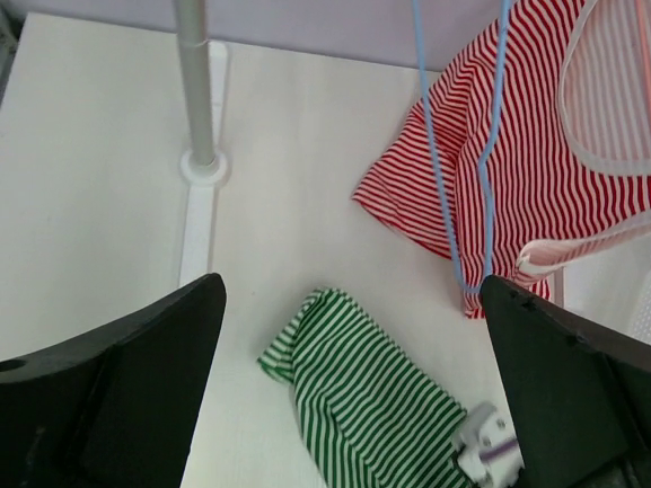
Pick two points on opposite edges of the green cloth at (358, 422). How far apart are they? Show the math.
True span ≈ 15.4 cm
Endpoints: (317, 464), (415, 366)
Span in the image = √((415 - 317)² + (464 - 366)²) = 139 px
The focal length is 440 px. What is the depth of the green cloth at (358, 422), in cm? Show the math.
Distance from the camera = focal length · true span / span in the image = 440 · 15.4 / 139 = 48.7 cm
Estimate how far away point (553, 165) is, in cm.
42.8
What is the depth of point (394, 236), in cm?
59.4
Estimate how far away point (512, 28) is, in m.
0.490
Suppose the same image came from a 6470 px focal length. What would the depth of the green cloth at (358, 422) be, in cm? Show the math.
Distance from the camera = focal length · true span / span in the image = 6470 · 15.4 / 139 = 716.8 cm
